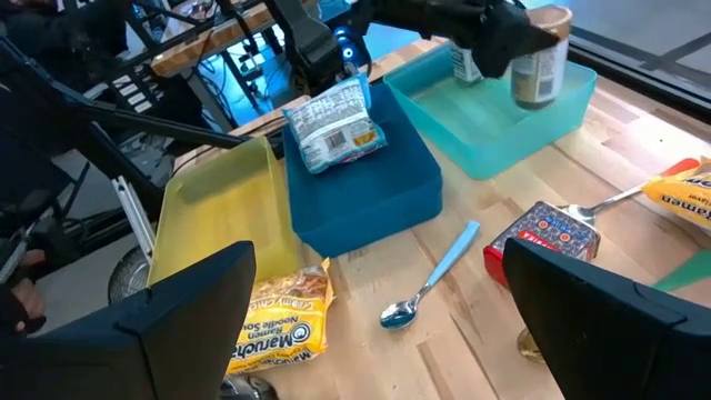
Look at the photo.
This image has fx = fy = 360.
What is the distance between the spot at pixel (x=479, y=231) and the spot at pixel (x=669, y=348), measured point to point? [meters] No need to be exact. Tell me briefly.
About 0.36 metres, straight-line.

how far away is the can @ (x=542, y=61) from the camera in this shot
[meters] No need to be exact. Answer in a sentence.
I'd estimate 0.39 metres.

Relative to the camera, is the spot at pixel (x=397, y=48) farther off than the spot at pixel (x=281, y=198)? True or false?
true

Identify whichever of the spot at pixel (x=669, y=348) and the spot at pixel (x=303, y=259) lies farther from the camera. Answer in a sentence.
That would be the spot at pixel (x=303, y=259).

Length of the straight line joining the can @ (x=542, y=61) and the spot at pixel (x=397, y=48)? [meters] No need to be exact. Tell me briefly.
Best guess: 0.48 metres.

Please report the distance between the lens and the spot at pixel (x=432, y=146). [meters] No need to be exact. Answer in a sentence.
The depth is 0.54 metres.

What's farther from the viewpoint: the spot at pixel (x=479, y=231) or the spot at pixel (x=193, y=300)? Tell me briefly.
Farther: the spot at pixel (x=479, y=231)

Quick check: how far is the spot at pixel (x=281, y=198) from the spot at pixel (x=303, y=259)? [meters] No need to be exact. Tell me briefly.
approx 0.10 metres

